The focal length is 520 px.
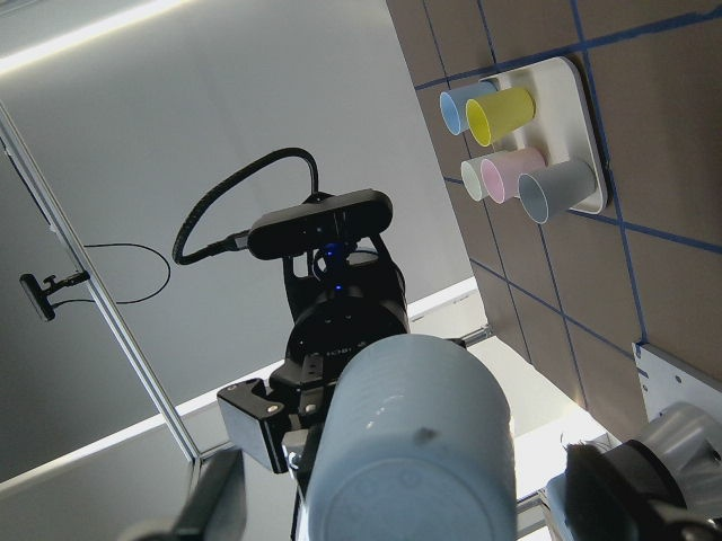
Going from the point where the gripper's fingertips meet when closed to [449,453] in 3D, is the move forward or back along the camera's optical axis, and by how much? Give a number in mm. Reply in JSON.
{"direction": "back", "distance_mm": 20}

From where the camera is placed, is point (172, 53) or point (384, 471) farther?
point (172, 53)

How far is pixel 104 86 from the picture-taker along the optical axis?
6.305 feet

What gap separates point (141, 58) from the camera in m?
1.907

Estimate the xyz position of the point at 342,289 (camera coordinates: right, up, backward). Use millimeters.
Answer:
(-15, -13, -306)

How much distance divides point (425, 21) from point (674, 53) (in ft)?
2.181

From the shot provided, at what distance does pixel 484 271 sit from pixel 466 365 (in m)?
1.249

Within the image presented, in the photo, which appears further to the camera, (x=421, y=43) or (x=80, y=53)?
(x=80, y=53)

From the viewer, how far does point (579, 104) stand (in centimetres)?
68.5

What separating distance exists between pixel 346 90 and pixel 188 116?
61.1cm

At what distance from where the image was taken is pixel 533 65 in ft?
2.467

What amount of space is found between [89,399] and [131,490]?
1.743 ft

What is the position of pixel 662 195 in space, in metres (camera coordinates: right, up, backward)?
(0.345, 0.084, -0.609)

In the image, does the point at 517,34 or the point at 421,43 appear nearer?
the point at 517,34

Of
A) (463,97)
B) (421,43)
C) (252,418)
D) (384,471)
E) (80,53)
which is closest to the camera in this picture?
(384,471)

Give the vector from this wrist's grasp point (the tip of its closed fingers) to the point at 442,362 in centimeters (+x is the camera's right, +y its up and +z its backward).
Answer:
(1.5, 2.7, -2.2)

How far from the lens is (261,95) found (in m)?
1.993

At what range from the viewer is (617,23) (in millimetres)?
564

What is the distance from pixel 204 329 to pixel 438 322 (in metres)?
1.026

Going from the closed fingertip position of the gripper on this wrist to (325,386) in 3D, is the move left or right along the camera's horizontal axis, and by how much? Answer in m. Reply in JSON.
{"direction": "left", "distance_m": 0.030}

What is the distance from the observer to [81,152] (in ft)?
6.497

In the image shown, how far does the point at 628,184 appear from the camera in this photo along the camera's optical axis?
0.661 meters

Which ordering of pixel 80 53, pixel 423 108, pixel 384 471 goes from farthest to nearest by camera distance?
pixel 80 53 → pixel 423 108 → pixel 384 471

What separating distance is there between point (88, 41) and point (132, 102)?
247 millimetres

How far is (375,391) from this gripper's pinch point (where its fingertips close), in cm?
2.4

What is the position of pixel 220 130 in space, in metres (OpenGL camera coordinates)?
(-0.568, 0.529, -2.014)

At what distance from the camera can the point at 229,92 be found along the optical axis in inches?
77.83
